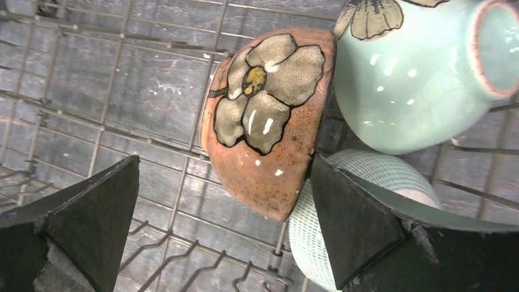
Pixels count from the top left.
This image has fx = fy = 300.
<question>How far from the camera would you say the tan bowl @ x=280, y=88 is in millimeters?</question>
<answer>roughly 148 millimeters</answer>
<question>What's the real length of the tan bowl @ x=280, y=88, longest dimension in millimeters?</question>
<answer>roughly 101 millimeters</answer>
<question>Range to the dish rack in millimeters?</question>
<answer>roughly 368 millimeters</answer>
